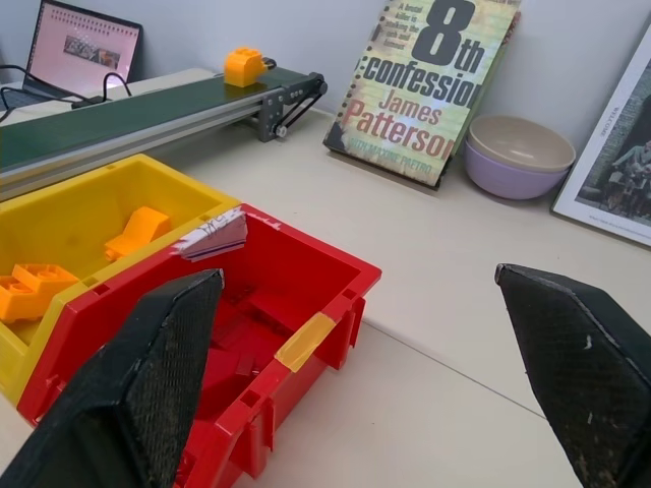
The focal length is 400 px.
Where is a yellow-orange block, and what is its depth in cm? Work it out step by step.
Position in the image: (148, 224)
Edges: (106, 248), (163, 214)
Apparent size = √((163 - 106)² + (248 - 214)²) = 66 px
Real size ≈ 5.5 cm
Depth = focal length · real size / apparent size = 400 · 5.5 / 66 = 33.3 cm
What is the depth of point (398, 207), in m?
0.479
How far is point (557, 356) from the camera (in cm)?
7.7
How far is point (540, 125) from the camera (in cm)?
54.9
